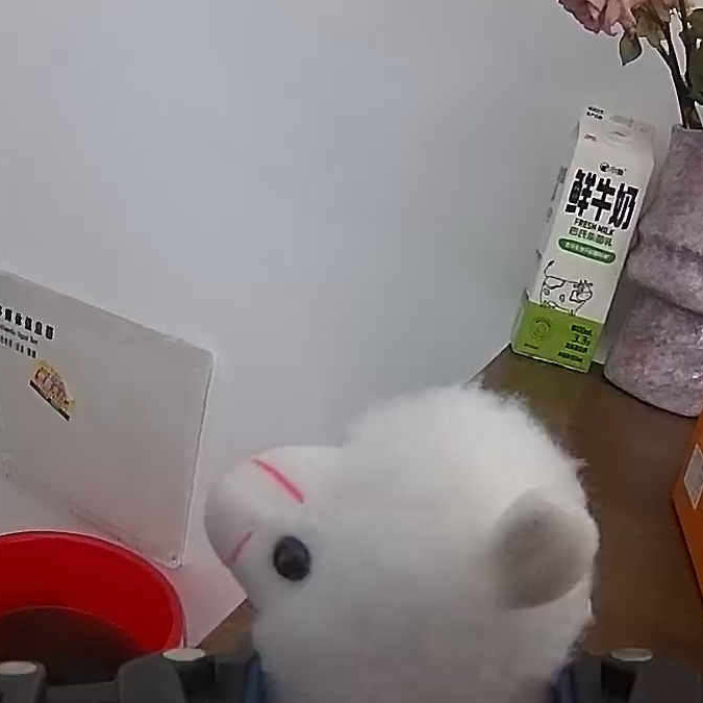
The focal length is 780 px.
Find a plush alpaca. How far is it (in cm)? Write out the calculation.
Position in the image: (415, 567)
Opposite edges: (256, 646), (592, 572)
Size in pixels = √((592 − 256)² + (646 − 572)²) = 344 px
Physical size ≈ 5.1 cm
Depth = focal length × physical size / size in pixels = 780 × 5.1 / 344 = 11.6 cm
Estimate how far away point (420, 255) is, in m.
0.81
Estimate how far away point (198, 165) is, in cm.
85.9
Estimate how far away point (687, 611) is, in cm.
35.6
